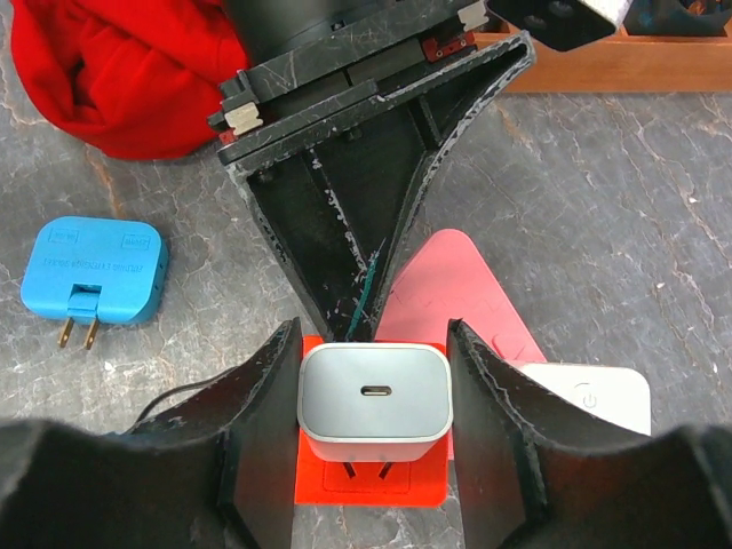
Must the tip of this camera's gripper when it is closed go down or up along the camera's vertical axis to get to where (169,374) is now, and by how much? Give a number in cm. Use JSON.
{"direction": "down", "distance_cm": 3.6}

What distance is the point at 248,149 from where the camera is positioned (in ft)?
0.451

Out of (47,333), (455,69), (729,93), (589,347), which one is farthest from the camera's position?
(729,93)

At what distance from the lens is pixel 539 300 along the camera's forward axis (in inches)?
11.94

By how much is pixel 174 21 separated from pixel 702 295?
0.368 metres

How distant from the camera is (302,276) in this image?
0.163 meters

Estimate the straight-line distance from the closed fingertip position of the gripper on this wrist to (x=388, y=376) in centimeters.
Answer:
1.9

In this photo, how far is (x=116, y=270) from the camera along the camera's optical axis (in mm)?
268

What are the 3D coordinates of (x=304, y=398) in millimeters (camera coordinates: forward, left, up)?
(132, 16, -33)

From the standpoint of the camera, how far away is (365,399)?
133 millimetres

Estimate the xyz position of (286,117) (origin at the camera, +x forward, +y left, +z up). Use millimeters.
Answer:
(138, 22, 44)

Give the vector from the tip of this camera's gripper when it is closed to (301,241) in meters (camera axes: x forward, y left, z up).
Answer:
(0.011, 0.025, 0.028)

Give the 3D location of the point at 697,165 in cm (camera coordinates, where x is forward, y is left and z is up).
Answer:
(35.8, -24.8, 8.2)

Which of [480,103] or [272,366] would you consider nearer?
[272,366]

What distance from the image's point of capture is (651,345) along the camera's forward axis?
0.299 metres

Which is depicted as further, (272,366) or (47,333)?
(47,333)

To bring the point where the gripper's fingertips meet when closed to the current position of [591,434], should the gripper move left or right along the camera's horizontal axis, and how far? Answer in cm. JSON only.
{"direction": "right", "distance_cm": 2.7}

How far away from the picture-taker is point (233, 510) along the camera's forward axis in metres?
0.069

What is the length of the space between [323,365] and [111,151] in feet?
0.744

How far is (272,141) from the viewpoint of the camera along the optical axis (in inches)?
5.44

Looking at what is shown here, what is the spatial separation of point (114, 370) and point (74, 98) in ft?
0.511

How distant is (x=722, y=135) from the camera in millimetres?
372

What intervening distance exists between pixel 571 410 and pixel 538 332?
0.736ft

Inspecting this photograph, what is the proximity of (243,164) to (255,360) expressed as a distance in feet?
0.189

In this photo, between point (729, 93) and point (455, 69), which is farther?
point (729, 93)

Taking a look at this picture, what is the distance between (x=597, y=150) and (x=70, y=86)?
1.129 feet

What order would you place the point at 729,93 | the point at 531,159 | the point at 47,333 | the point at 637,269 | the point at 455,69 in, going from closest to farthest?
the point at 455,69
the point at 47,333
the point at 637,269
the point at 531,159
the point at 729,93
